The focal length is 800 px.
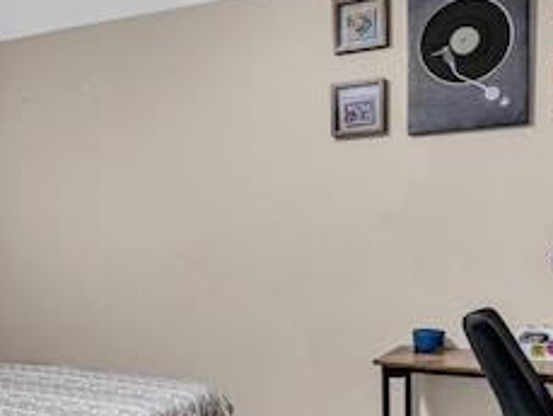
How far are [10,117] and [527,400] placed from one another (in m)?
3.32

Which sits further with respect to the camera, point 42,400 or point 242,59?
point 242,59

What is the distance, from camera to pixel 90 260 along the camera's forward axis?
4.27m

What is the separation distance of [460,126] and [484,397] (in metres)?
1.13

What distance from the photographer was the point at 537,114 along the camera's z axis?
3.51m

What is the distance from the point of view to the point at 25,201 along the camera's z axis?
14.6 ft

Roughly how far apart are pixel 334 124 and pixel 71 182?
1.48m

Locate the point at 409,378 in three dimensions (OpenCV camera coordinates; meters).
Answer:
(0.55, 0.72, 3.46)

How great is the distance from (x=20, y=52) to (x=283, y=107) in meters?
1.63

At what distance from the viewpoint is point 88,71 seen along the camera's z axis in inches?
170

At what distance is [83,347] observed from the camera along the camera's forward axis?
4.26 m

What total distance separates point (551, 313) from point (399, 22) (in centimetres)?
137

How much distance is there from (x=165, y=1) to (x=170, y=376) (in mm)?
1876

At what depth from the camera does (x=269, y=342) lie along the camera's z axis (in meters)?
3.86

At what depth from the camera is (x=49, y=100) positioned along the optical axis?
441 cm

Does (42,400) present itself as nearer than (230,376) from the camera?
Yes

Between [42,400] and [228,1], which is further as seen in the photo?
[228,1]

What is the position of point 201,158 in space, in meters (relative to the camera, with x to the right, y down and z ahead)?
(-0.38, -0.24, 4.05)

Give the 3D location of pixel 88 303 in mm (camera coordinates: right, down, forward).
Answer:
(-1026, 514, 4265)

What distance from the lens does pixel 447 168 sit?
3.62 m

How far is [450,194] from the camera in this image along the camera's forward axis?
3610 millimetres
